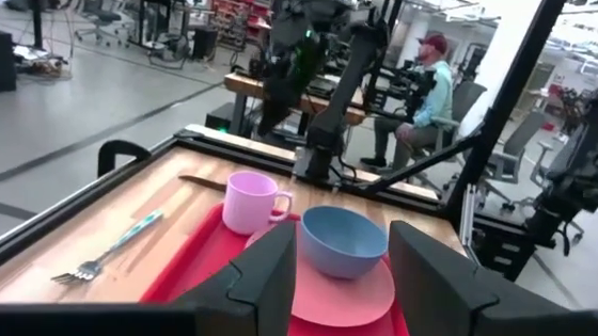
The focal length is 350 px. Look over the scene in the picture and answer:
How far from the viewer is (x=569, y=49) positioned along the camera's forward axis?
340.1cm

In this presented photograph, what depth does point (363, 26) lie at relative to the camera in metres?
0.775

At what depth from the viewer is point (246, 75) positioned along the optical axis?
189.5cm

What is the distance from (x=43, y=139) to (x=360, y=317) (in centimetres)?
279.2

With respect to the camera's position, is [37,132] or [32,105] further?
[32,105]

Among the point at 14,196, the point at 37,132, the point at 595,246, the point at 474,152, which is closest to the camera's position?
the point at 474,152

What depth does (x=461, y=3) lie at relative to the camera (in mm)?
3649

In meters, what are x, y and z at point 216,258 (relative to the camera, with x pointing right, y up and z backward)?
(-0.130, -0.144, -0.548)

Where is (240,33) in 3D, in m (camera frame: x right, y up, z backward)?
(-0.891, 2.076, -5.443)

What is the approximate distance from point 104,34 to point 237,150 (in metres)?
5.592

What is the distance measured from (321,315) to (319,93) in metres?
1.357

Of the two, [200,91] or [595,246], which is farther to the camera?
[200,91]

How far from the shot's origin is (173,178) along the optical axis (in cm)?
75.2

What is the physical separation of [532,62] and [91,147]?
8.910 ft

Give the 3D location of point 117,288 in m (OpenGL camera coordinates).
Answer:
(-0.237, -0.159, -0.458)

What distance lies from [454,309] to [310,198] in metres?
0.743

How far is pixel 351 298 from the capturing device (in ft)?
1.692

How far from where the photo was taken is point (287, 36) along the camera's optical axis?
569 millimetres

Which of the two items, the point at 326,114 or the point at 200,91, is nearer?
the point at 326,114

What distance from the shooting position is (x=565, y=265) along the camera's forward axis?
2530mm

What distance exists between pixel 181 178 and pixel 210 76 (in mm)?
4726

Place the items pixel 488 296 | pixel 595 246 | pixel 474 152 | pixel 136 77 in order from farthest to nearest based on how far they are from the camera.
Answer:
pixel 136 77, pixel 595 246, pixel 474 152, pixel 488 296

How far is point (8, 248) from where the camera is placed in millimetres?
462
